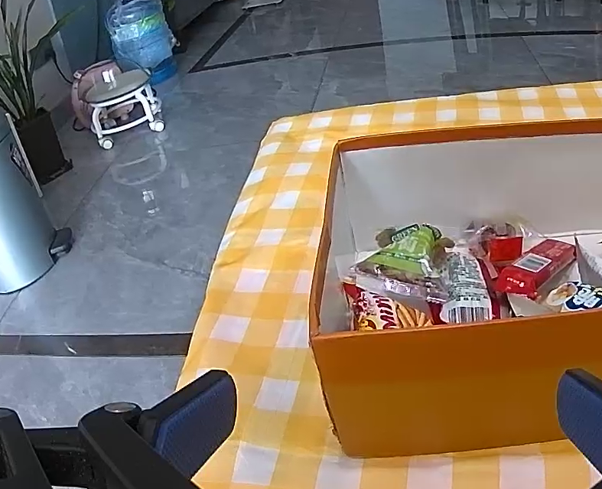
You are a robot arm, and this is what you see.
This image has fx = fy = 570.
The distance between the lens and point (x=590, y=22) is 216 cm.
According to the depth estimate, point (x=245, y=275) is 51 cm from the camera.
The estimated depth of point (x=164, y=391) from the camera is 96 cm.
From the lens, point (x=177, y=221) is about 141 cm away.
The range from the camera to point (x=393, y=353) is 28 cm.
